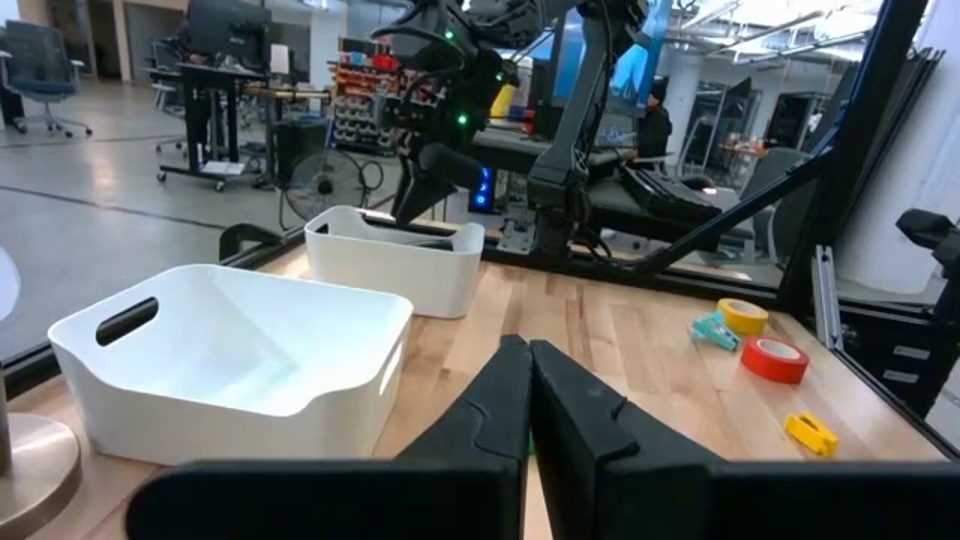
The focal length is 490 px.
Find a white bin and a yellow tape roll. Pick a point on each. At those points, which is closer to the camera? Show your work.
White bin: pixel (365, 255), depth ≈ 51.3 cm
Yellow tape roll: pixel (744, 315), depth ≈ 60.1 cm
Depths: 51.3 < 60.1
Answer: white bin
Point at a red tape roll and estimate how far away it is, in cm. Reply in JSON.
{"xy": [771, 359], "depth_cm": 50.3}
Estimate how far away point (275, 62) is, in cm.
345.4
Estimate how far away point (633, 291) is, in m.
0.705
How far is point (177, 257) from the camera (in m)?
2.312
